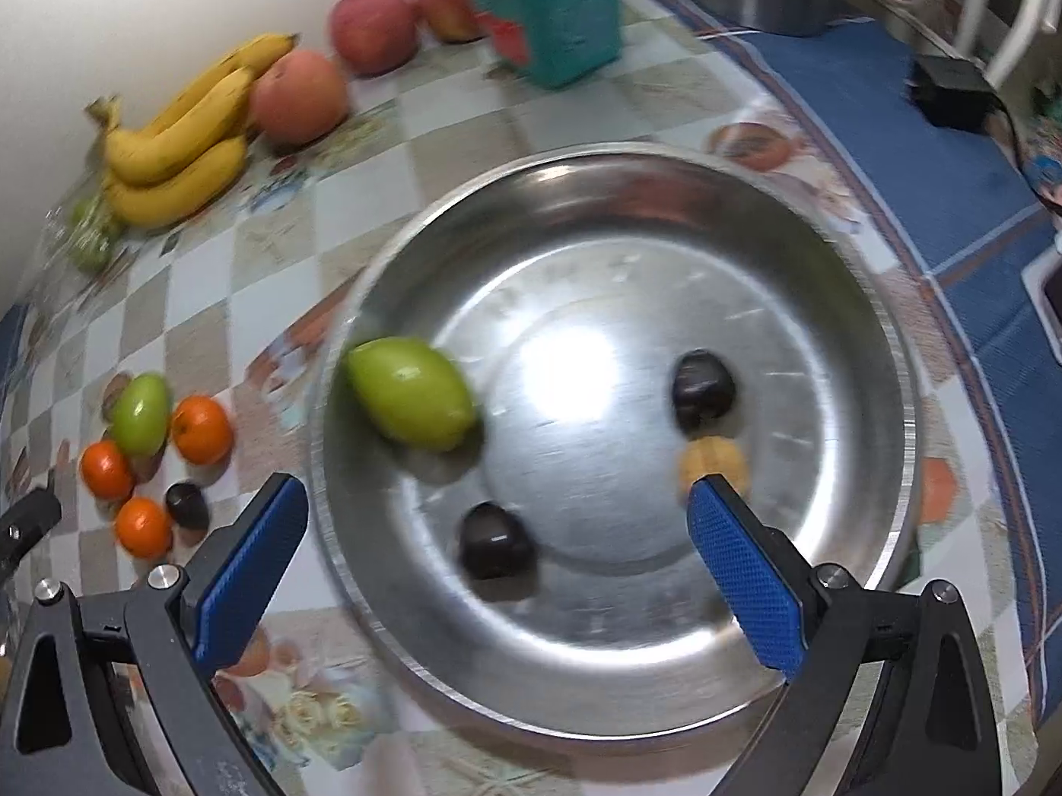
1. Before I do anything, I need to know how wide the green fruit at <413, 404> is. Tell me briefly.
3.9 cm or so.
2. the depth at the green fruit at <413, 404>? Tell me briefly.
Around 16.6 cm.
